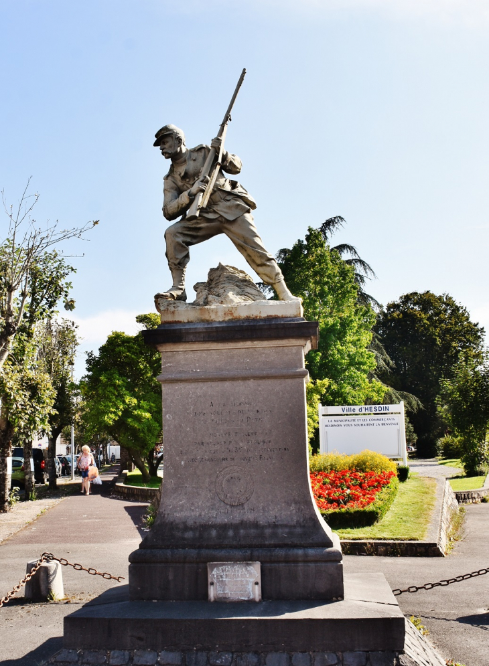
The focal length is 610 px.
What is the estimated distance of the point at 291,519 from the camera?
5117 millimetres

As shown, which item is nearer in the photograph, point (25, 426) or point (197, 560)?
point (197, 560)

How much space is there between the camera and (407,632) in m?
4.92

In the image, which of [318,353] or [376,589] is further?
[318,353]

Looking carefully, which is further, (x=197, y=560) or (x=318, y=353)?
(x=318, y=353)

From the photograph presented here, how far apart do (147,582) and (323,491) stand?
8.39 meters

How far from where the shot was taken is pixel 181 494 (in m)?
5.29

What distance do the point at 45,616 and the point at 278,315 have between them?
392 centimetres

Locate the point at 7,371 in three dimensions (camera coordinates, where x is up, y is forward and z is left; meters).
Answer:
(-0.97, 15.26, 5.93)

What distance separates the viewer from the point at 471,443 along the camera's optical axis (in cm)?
2581

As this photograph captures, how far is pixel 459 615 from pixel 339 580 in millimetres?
2105

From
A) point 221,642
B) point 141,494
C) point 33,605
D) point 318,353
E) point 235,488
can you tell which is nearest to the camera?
point 221,642

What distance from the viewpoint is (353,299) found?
30.3 m

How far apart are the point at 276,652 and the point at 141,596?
1.26 metres

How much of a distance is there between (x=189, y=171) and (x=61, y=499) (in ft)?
58.1

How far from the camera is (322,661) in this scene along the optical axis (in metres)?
4.30

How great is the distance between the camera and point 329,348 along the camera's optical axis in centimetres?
2830

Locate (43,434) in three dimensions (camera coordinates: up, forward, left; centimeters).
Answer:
(-347, 2092, 691)

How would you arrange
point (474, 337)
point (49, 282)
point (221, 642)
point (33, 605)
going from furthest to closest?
point (474, 337)
point (49, 282)
point (33, 605)
point (221, 642)

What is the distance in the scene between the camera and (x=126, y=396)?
26859mm

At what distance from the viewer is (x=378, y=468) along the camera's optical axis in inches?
664

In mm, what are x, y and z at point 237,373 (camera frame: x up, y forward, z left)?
(-364, 5422, 63)

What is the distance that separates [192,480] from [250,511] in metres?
0.57
